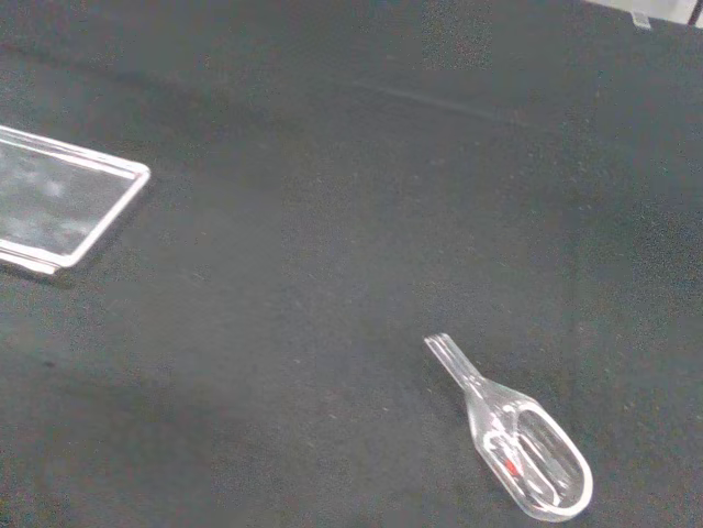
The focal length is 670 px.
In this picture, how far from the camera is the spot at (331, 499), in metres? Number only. 0.289
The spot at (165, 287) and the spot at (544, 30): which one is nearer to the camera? spot at (165, 287)
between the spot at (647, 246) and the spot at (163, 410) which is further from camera spot at (647, 246)
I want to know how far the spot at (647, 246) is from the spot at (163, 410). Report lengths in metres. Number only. 0.329
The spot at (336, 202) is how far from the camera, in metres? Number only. 0.438
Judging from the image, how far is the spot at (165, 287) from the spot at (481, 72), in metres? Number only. 0.379
